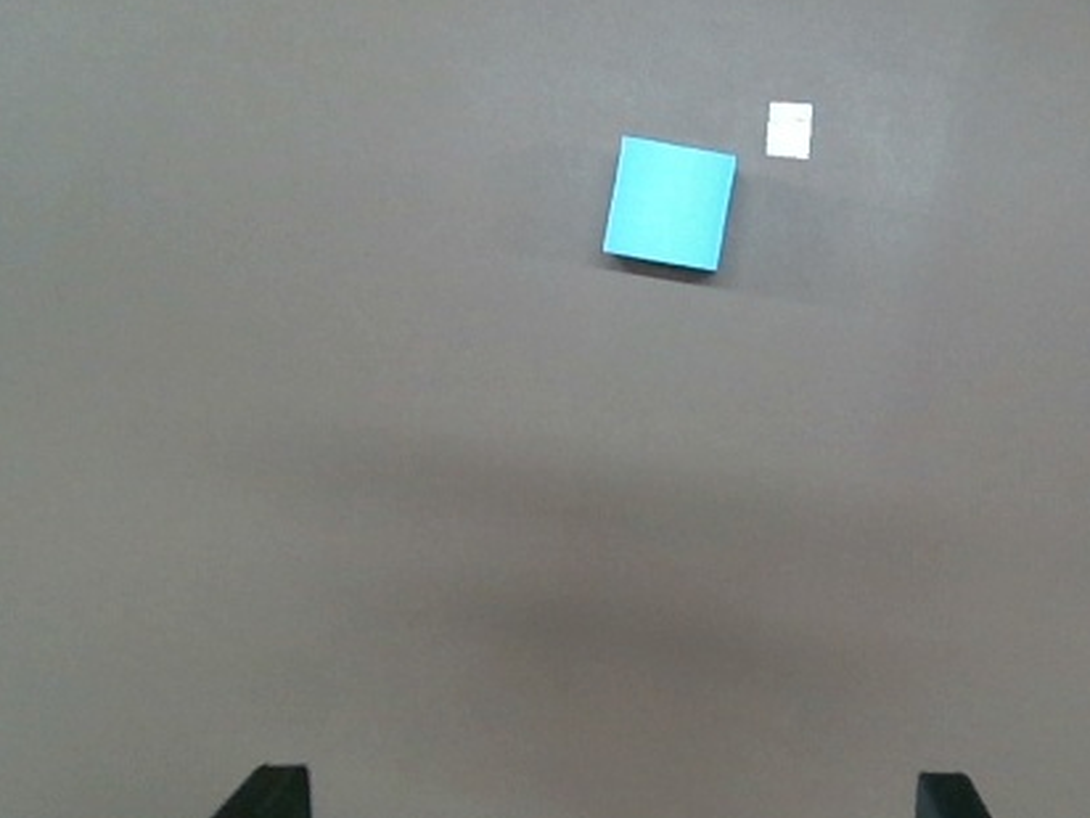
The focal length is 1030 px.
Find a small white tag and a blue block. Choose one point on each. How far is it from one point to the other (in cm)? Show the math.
Small white tag: pixel (789, 120), depth ≈ 57.6 cm
Blue block: pixel (670, 194), depth ≈ 56.4 cm
Offset across the image ≈ 8.0 cm
Depth offset = 57.6 - 56.4 = 1.2 cm
Straight-line distance = sqrt(offset across the image^2 + depth offset^2) = sqrt(8.0^2 + 1.2^2) = 8.1 cm
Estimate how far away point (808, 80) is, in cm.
57.3
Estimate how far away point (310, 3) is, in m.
0.569
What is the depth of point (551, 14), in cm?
57.0
